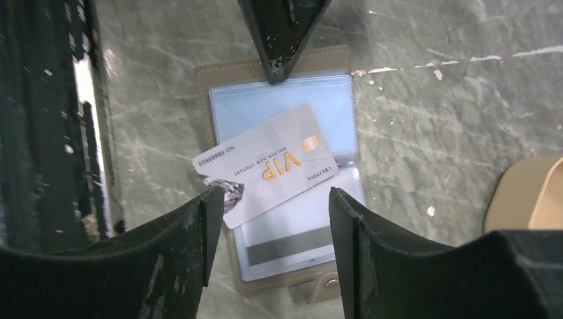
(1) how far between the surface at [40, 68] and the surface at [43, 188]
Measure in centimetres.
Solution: It comes to 8.1 cm.
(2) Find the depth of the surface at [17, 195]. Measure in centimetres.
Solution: I'd say 18.5 cm.
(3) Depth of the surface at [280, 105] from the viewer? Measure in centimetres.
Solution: Depth: 19.1 cm.
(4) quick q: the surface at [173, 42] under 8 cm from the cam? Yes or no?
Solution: No.
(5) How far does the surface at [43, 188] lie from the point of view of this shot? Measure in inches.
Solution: About 7.4 in from the camera.
